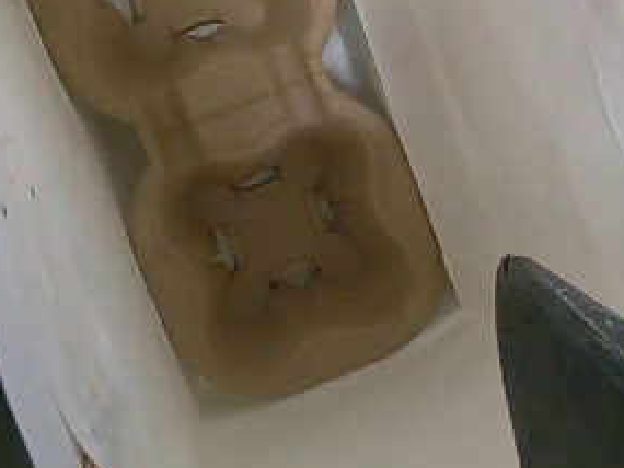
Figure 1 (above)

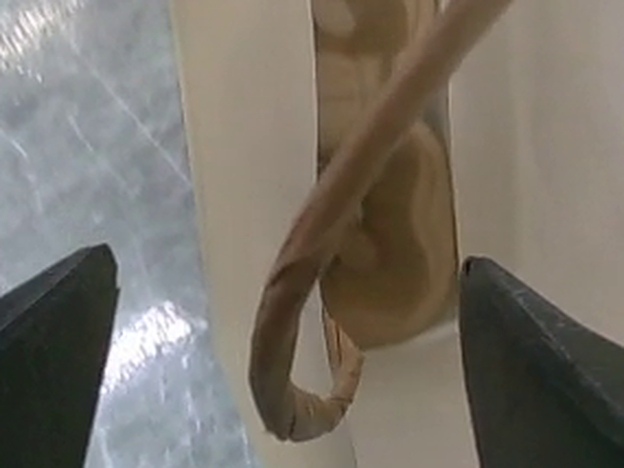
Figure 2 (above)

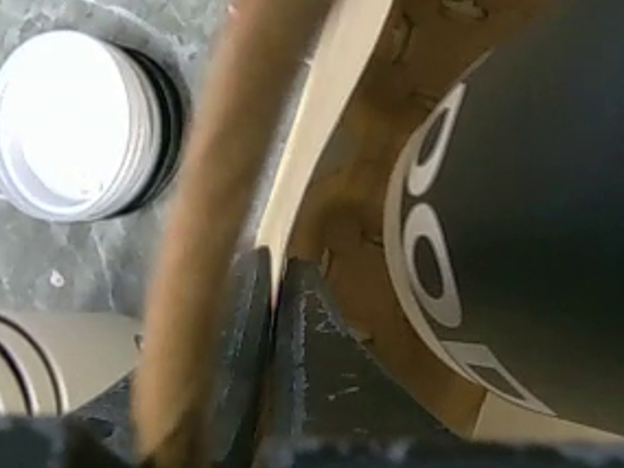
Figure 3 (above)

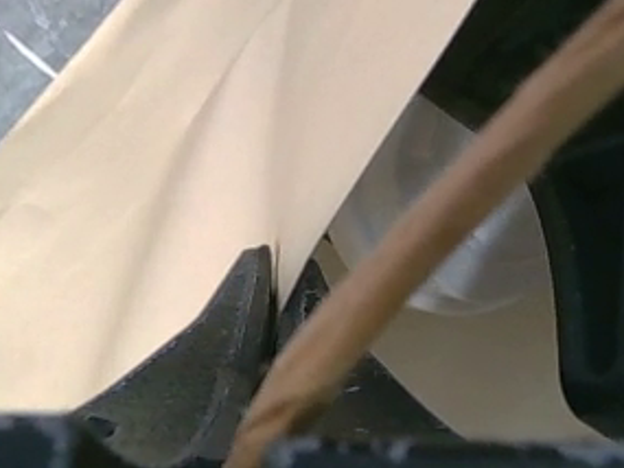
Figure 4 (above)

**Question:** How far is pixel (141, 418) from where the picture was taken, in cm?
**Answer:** 7.9 centimeters

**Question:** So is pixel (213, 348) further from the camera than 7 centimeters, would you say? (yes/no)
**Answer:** Yes

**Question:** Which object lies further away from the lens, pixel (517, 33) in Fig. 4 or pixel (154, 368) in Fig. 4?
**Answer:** Pixel (517, 33) in Fig. 4

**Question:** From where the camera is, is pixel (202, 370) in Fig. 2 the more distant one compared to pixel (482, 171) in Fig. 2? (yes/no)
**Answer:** Yes

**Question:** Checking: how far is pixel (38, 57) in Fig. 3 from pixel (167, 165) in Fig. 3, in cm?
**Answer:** 8.4 centimeters

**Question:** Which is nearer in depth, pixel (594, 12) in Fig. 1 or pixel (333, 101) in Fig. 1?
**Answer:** Pixel (594, 12) in Fig. 1

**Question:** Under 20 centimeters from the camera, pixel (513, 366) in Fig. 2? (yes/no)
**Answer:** Yes

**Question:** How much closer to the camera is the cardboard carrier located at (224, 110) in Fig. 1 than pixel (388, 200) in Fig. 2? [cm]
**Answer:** 7.0 centimeters

